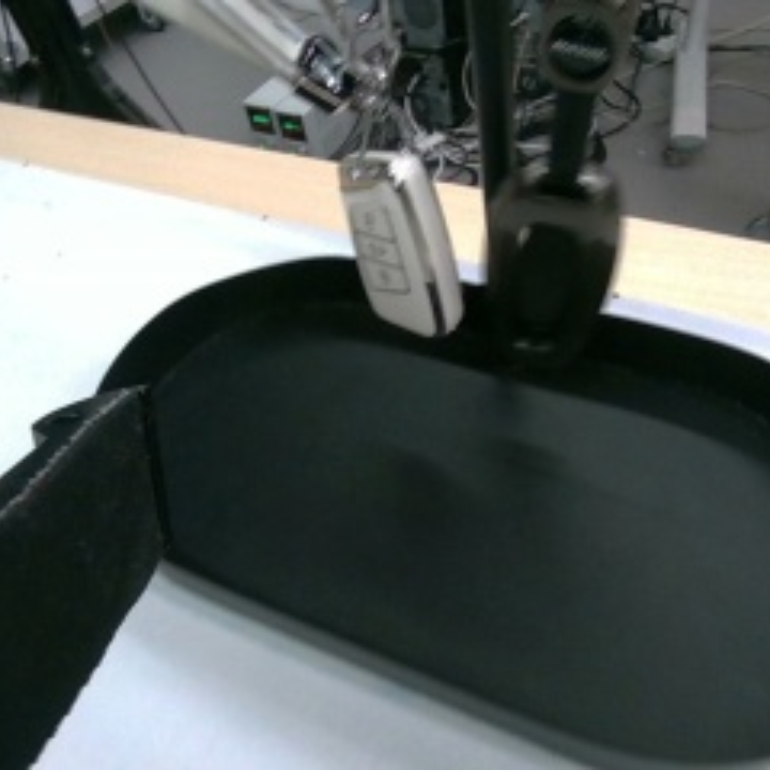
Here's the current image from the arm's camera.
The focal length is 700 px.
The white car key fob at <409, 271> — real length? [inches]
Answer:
Probably 2.4 inches.
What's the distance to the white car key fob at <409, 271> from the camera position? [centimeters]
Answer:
Roughly 22.3 centimeters.
